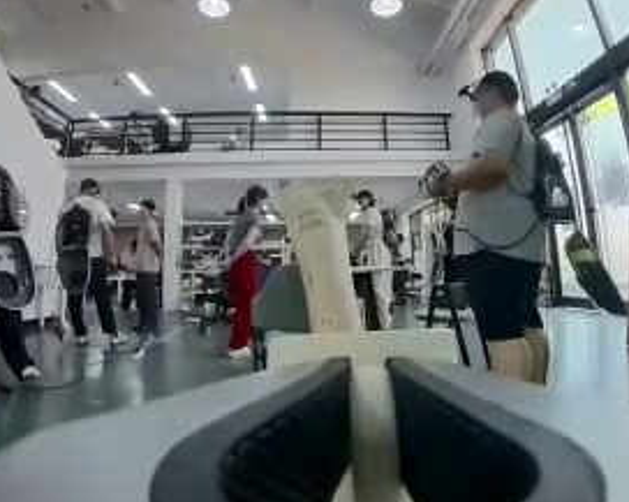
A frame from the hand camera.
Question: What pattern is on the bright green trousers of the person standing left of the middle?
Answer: The trousers are red, not green.

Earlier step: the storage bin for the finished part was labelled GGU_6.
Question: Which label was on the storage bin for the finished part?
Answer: GGU_6

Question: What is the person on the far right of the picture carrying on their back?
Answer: It is a dark backpack.

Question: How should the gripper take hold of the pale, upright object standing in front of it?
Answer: Gently, around its sides, keeping it upright.

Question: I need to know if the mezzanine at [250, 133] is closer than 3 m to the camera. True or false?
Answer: false

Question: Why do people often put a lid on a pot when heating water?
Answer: The lid keeps heat and steam in, so the water boils sooner.

